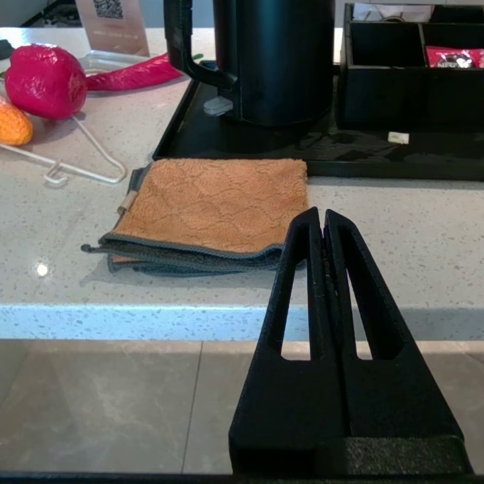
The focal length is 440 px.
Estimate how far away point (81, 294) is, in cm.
30.2
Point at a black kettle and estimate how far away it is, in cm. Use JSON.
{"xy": [270, 78], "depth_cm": 43.9}
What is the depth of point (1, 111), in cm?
42.5
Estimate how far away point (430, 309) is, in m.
0.30
